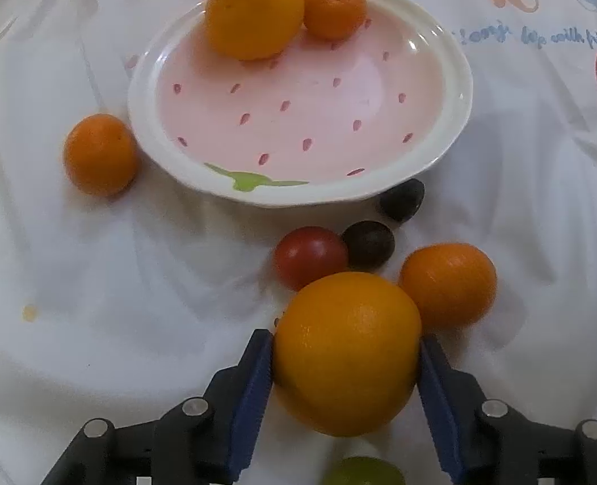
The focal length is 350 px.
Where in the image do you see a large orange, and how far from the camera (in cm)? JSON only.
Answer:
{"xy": [346, 351], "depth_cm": 10.1}

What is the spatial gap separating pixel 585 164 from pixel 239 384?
244 mm

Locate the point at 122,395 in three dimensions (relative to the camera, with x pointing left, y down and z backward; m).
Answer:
(0.083, 0.068, -0.135)

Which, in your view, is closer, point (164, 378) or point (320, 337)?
point (320, 337)

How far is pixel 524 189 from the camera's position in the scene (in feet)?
0.535

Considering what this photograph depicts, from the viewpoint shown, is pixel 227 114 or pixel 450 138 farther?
pixel 227 114

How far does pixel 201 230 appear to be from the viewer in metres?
0.167

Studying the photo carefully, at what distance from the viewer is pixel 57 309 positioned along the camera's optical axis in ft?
0.482

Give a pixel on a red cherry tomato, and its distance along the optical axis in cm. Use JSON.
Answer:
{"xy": [311, 257], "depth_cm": 14.8}

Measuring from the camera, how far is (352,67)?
0.204 m

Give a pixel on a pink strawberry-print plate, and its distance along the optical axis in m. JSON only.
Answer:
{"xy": [433, 138], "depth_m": 0.159}

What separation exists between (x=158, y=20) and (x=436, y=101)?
20.6cm

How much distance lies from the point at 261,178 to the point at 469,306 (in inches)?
4.30

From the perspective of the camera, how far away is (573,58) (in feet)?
0.648

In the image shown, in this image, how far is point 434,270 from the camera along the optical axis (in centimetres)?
13.1

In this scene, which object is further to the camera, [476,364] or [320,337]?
[476,364]

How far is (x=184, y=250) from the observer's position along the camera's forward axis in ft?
0.537

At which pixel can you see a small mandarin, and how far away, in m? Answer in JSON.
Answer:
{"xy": [333, 8], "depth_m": 0.187}

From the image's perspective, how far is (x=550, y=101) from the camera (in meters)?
0.188

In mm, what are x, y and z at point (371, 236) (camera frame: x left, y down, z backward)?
(-34, -3, -160)

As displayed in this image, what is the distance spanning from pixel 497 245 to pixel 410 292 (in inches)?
2.53
